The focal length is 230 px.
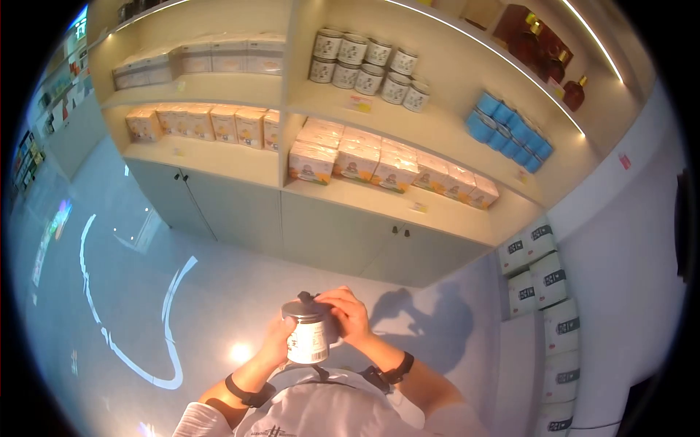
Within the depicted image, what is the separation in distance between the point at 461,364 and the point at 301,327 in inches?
68.94

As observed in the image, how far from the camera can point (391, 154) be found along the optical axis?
2.890 ft

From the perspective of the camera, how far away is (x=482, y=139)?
72.1cm

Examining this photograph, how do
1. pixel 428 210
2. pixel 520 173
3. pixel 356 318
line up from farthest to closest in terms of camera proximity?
pixel 428 210, pixel 520 173, pixel 356 318

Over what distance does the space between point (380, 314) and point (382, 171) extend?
3.653 ft

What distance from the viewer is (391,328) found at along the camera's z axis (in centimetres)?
148.5

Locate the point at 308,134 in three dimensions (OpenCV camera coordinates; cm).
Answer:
(-16.4, -36.2, 82.3)

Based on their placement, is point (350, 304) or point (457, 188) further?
point (457, 188)

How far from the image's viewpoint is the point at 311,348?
1.098 feet

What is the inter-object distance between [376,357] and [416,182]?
0.810 metres

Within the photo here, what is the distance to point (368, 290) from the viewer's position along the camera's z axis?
171.5 centimetres

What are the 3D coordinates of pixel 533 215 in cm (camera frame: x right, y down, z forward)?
(98.6, -6.2, 91.0)

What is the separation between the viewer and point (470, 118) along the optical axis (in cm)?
75.5

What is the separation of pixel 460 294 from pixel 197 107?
238.7 cm

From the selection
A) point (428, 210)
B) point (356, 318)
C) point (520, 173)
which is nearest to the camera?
point (356, 318)

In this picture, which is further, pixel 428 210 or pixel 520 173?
pixel 428 210

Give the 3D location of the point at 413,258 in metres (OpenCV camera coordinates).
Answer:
(0.691, 0.343, 2.360)

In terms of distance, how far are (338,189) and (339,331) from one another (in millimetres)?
631

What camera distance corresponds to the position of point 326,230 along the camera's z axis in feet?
7.855

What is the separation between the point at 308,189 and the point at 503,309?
6.788ft

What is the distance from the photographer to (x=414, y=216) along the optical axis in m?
0.940

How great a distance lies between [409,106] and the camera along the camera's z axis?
0.689 meters

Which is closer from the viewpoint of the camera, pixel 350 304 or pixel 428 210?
pixel 350 304
